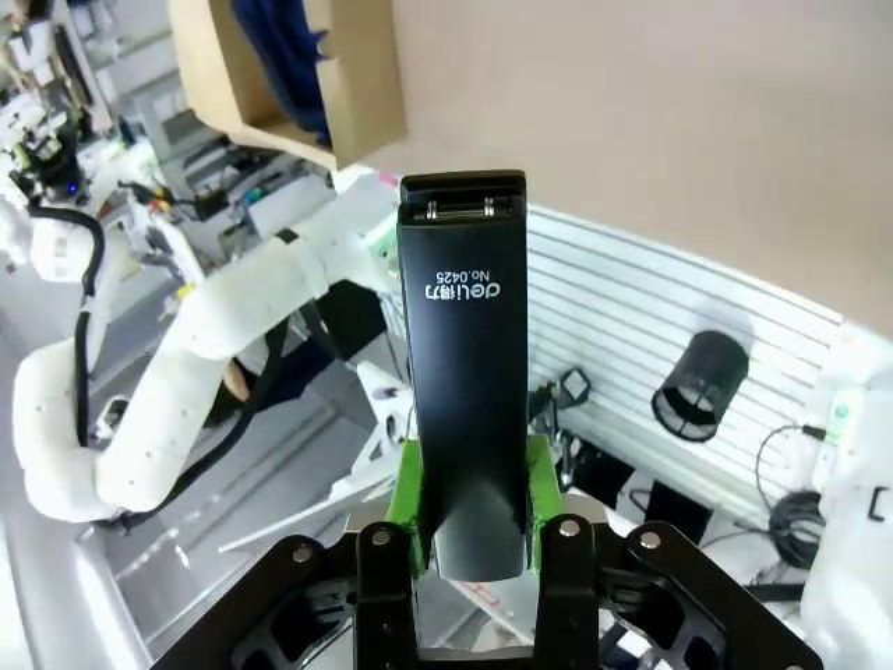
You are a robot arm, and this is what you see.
(1) How far should the jaws open to grab the stapler? Tell me briefly.
Solution: Something like 1.0 inches.
(2) Give the depth of the stapler relative to the camera. Tell me briefly.
Solution: Looks like 4.4 inches.
